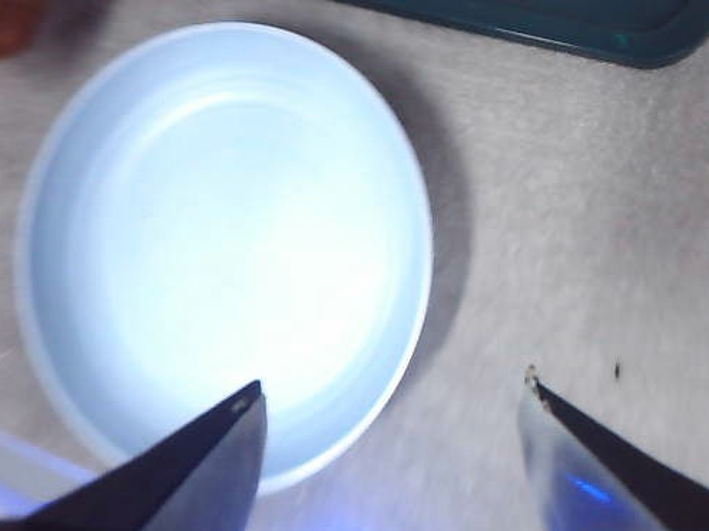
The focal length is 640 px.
The range from the camera to the surface at x=86, y=500 is 8.6 centimeters.
The depth of the surface at x=311, y=76 is 29.0 centimeters.
Looking at the surface at x=547, y=218 and the surface at x=126, y=281, what sits nearer the lens is the surface at x=547, y=218.
